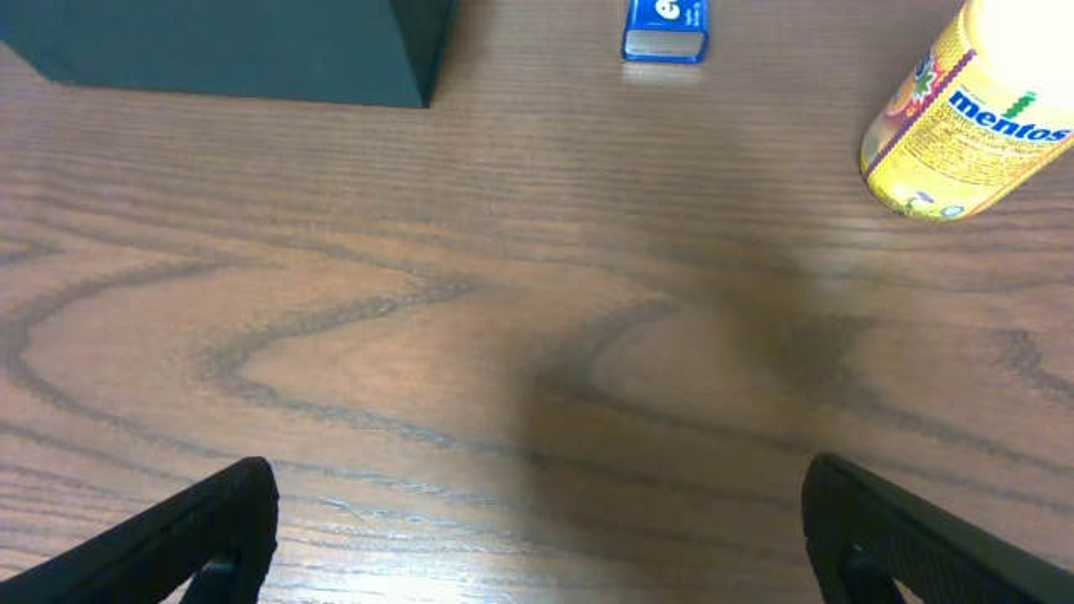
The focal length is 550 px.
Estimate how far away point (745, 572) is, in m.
0.18
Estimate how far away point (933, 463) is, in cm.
19.0
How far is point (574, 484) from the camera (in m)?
0.19
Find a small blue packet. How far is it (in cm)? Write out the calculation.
Pixel: (665, 36)
Opposite edges: (625, 31), (707, 31)
Apparent size = 707 - 625 = 82 px
Actual size ~ 3.7 cm
Depth = focal length * actual size / apparent size = 550 * 3.7 / 82 = 24.8 cm
